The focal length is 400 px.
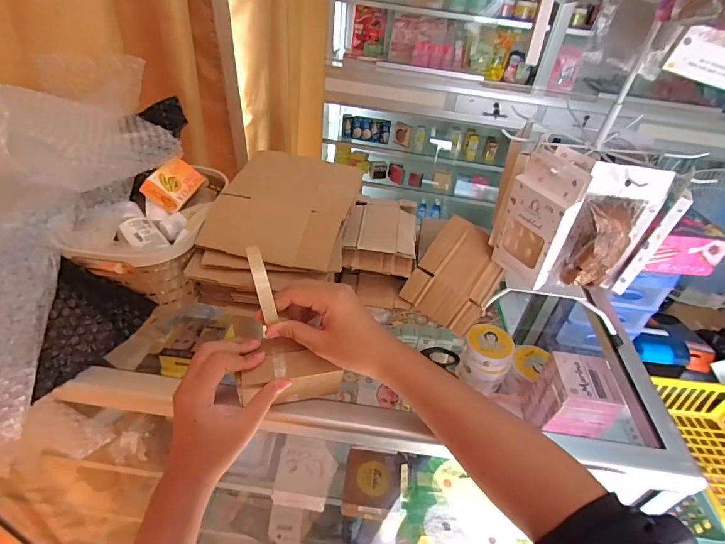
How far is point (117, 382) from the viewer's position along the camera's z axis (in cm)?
49.7

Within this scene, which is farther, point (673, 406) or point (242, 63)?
point (242, 63)

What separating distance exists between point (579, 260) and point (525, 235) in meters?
0.062

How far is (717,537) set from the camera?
19.88 inches

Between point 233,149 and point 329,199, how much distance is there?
60.3 cm

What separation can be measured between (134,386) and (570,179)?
1.821 ft

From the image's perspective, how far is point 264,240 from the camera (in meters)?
0.482

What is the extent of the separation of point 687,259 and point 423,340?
0.421 meters

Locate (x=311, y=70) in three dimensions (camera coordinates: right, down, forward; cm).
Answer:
(-18.5, -72.7, 145.3)

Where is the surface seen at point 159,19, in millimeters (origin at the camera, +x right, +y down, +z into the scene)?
(-356, -445, 708)

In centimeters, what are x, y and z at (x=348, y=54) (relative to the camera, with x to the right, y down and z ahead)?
(-6.2, -99.7, 184.4)

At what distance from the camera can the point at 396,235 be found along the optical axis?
52.5cm

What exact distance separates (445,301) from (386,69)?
4.946 ft

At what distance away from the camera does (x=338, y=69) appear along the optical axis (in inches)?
74.86

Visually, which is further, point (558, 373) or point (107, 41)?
point (107, 41)

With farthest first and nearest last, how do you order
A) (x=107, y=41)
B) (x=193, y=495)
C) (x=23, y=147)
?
(x=107, y=41), (x=23, y=147), (x=193, y=495)

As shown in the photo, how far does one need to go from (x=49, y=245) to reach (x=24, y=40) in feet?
1.331

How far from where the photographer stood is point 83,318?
1.435ft

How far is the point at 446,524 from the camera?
48.58 inches

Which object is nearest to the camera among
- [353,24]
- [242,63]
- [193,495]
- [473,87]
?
[193,495]

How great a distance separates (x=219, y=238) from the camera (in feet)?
1.567

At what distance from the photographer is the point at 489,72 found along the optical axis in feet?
5.906

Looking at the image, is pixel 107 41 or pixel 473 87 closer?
pixel 107 41
